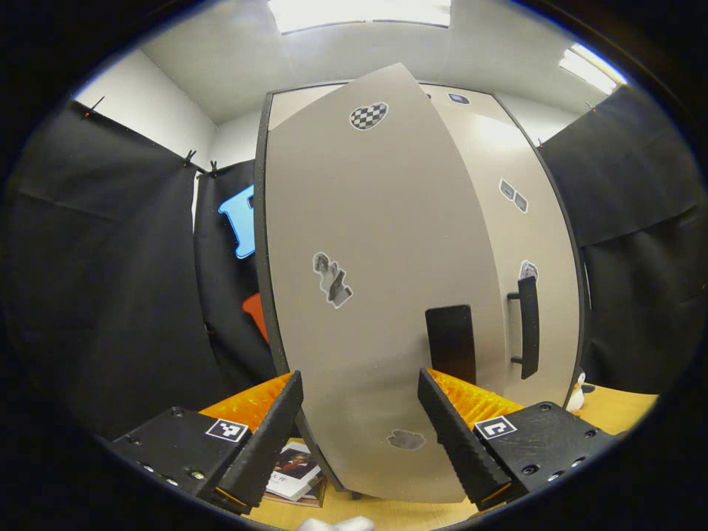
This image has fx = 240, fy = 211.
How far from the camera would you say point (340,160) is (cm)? The camera is separated from point (340,160) by 24 cm.
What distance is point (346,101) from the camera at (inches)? From the viewpoint of this photo, point (346,101) is 10 in away.
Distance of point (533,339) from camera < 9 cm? nope
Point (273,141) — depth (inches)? The camera sees point (273,141) at a depth of 12 in.
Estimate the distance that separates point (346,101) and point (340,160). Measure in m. The straight-line distance between point (346,101) and point (340,160) is 0.11 m.
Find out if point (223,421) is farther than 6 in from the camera nope
